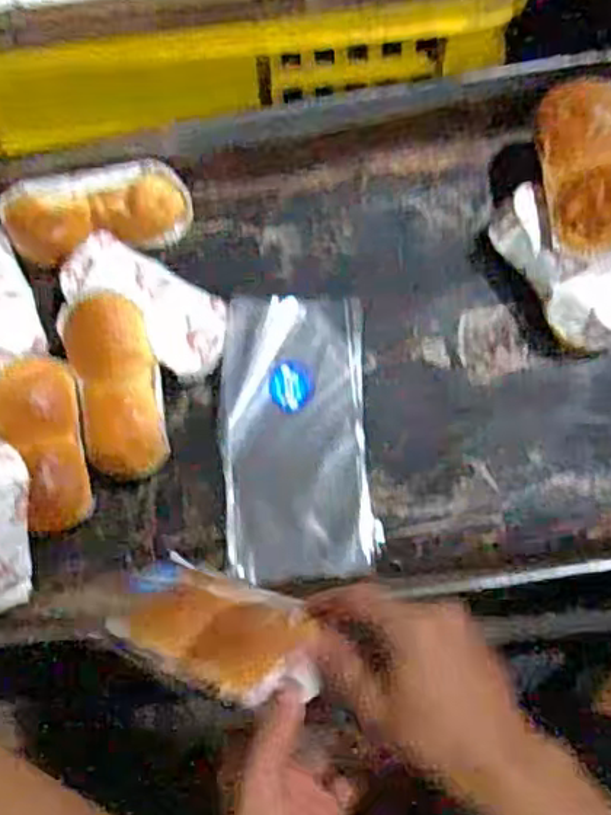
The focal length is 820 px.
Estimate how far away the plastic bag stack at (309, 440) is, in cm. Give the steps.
Opposite edges: (287, 296), (307, 583)
True size ≈ 22.6 cm
Size in the image = sqrt((307 - 287)^2 + (583 - 296)^2) = 288 px
Distance = focal length * true size / size in the image = 820 * 22.6 / 288 = 64.3 cm
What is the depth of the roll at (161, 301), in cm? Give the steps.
Opposite edges: (70, 255), (221, 356)
True size ≈ 14.3 cm
Size in the image = sqrt((221 - 70)^2 + (356 - 255)^2) = 182 px
Distance = focal length * true size / size in the image = 820 * 14.3 / 182 = 64.4 cm
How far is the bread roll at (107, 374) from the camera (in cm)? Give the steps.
Opposite edges: (96, 291), (140, 480)
True size ≈ 14.7 cm
Size in the image = sqrt((140 - 96)^2 + (480 - 291)^2) = 194 px
Distance = focal length * true size / size in the image = 820 * 14.7 / 194 = 62.1 cm
